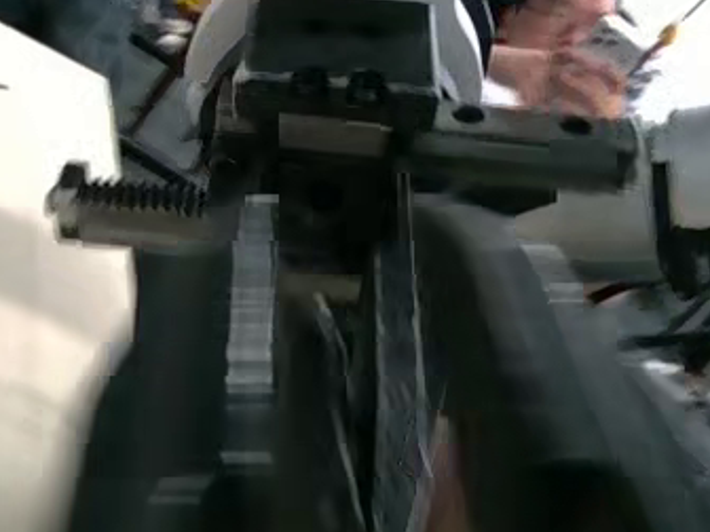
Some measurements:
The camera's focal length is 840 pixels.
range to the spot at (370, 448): 10 cm
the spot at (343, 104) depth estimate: 13 cm
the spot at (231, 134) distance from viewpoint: 13 cm
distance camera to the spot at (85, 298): 39 cm
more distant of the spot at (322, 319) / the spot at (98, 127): the spot at (98, 127)
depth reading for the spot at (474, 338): 7 cm
